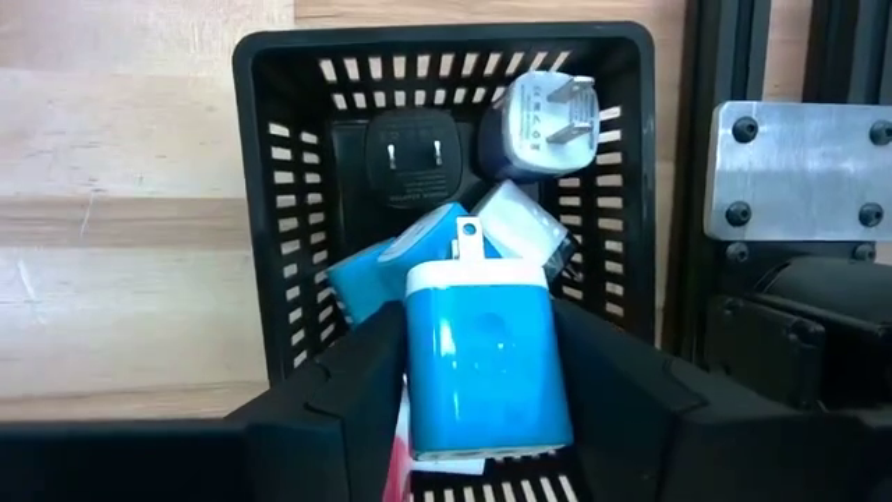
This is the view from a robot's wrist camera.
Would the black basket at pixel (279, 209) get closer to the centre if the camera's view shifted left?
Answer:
yes
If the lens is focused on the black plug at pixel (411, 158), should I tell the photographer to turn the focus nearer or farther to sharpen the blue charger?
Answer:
nearer
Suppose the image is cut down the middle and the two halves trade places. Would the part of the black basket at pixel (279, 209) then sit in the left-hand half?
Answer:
no
